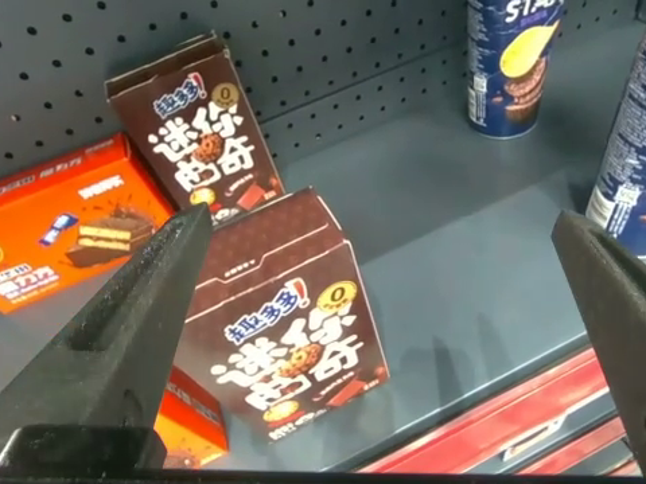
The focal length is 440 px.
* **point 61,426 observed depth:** 2.6 in
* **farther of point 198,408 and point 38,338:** Point 38,338
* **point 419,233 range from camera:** 14.8 in
